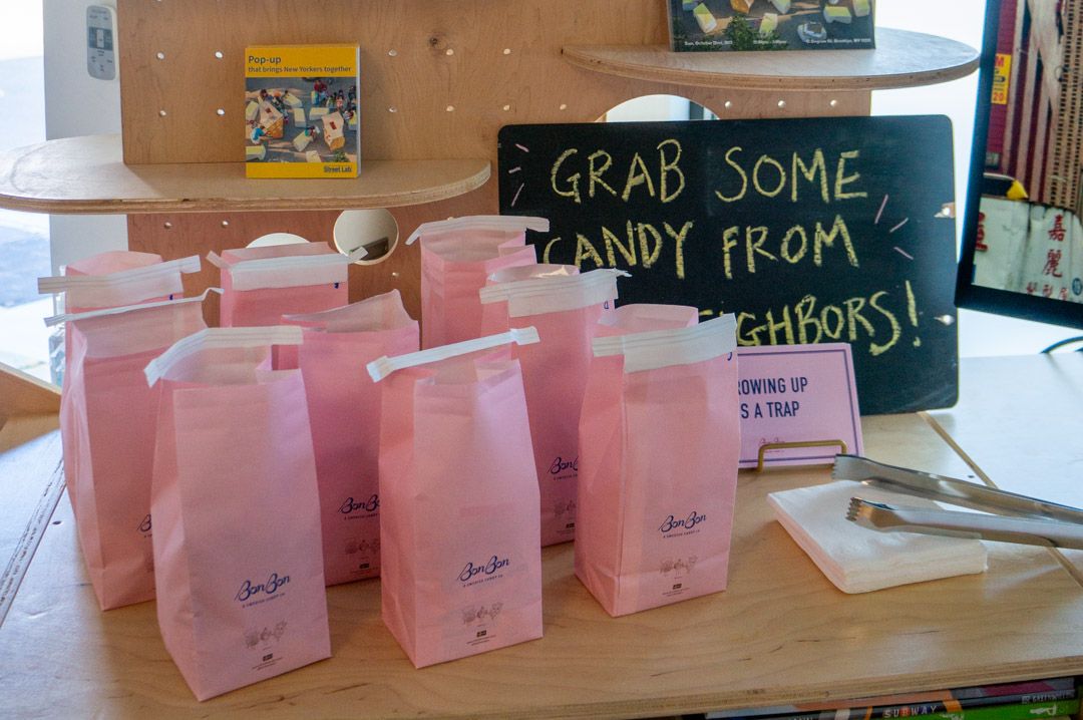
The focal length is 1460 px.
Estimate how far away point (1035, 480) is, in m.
1.223
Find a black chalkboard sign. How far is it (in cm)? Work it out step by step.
Position in the image: (765, 230)
Edge pixels: (498, 154), (953, 285)
Size in pixels = sqrt((953 - 498)**2 + (285 - 154)**2) = 473 px
Actual size ~ 43.6 cm
Depth = focal length * actual size / size in pixels = 1460 * 43.6 / 473 = 134.6 cm
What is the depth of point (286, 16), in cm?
123.7
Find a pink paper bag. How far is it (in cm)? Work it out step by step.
Position in the image: (238, 512)
Edge pixels: (225, 330), (247, 684)
Size in pixels = sqrt((247 - 225)**2 + (684 - 330)**2) = 355 px
Actual size ~ 23.4 cm
Depth = focal length * actual size / size in pixels = 1460 * 23.4 / 355 = 96.2 cm
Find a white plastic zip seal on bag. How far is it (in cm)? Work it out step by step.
Position in the image: (449, 351)
Edge pixels: (369, 370), (536, 331)
Size in pixels = sqrt((536 - 369)**2 + (370 - 331)**2) = 171 px
Actual size ~ 11.6 cm
Depth = focal length * actual size / size in pixels = 1460 * 11.6 / 171 = 99.0 cm
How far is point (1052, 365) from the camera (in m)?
1.449
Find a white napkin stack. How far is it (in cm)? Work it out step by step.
Position in the image: (866, 545)
Edge pixels: (767, 499), (984, 571)
Size in pixels = sqrt((984 - 767)**2 + (571 - 499)**2) = 229 px
Actual size ~ 17.2 cm
Depth = focal length * actual size / size in pixels = 1460 * 17.2 / 229 = 109.7 cm
